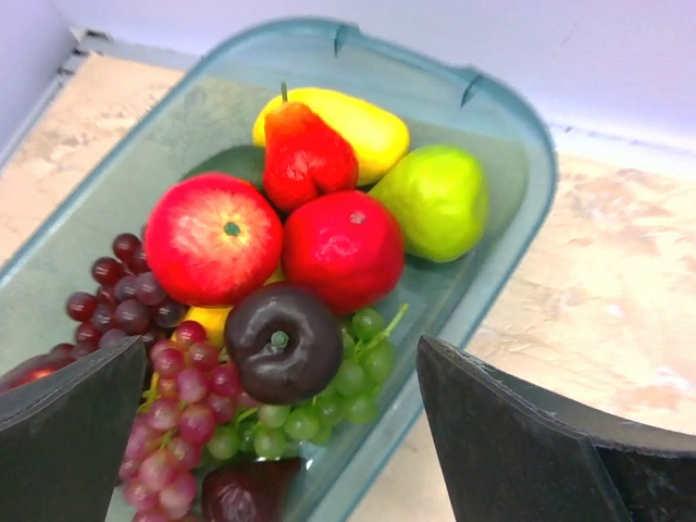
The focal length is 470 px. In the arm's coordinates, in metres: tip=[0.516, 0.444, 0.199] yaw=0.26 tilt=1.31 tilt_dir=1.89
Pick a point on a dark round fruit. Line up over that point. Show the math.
Dark round fruit: at (81, 301)
Spot straight below the gripper: (334, 429)
Offset right in the image ~ -0.157 m
Offset up in the image ~ 0.079 m
Image right, in the arm's axes = (cos(yaw), sin(yaw)) = (cos(0.26), sin(0.26)) = (0.966, 0.257)
Image up, in the arm's axes = (-sin(yaw), cos(yaw)) = (-0.257, 0.966)
Move = offset right * image right + offset up * image up = -0.157 * (0.966, 0.257) + 0.079 * (-0.257, 0.966) = (-0.172, 0.036) m
New position = tip + move = (0.516, 0.444) + (-0.172, 0.036) = (0.344, 0.480) m
Distance to move = sqrt((-0.172)**2 + 0.036**2) = 0.176 m
Lined up before moving (within 0.02 m)? 0.176 >= 0.02, so no
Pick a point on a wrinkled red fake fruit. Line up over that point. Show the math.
Wrinkled red fake fruit: at (245, 488)
Spot straight below the gripper: (334, 429)
Offset right in the image ~ -0.048 m
Offset up in the image ~ -0.033 m
Image right, in the arm's axes = (cos(yaw), sin(yaw)) = (cos(0.26), sin(0.26)) = (0.966, 0.257)
Image up, in the arm's axes = (-sin(yaw), cos(yaw)) = (-0.257, 0.966)
Move = offset right * image right + offset up * image up = -0.048 * (0.966, 0.257) + (-0.033) * (-0.257, 0.966) = (-0.038, -0.044) m
New position = tip + move = (0.516, 0.444) + (-0.038, -0.044) = (0.478, 0.400) m
Distance to move = sqrt((-0.038)**2 + (-0.044)**2) = 0.058 m
Lined up before moving (within 0.02 m)? 0.058 >= 0.02, so no
